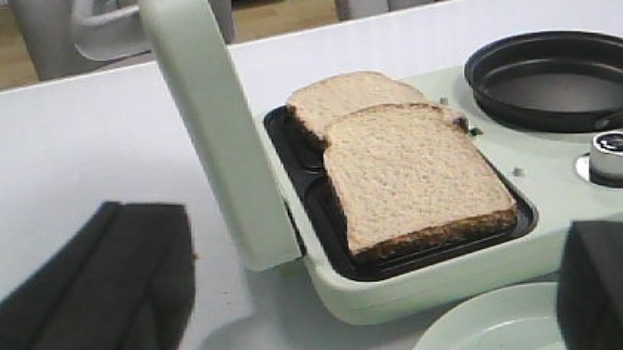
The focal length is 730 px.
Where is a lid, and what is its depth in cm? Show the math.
Position in the image: (180, 25)
Opposite edges: (176, 105), (238, 80)
Apparent size = √((238 - 176)² + (105 - 80)²) = 67 px
Physical size ≈ 3.1 cm
Distance from the camera = focal length · physical size / apparent size = 730 · 3.1 / 67 = 33.8 cm
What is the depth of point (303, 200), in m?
0.50
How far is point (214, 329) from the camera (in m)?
0.48
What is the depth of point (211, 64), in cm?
33.0
